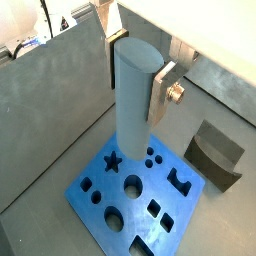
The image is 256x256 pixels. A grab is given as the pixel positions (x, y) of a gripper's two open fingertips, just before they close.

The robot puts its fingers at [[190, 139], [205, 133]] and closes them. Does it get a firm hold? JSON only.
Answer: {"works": false, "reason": "finger_hits_object"}

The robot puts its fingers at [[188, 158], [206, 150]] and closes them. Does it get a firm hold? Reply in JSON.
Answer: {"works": true}

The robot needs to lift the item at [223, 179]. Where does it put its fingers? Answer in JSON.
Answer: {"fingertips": [[208, 179], [219, 163]]}

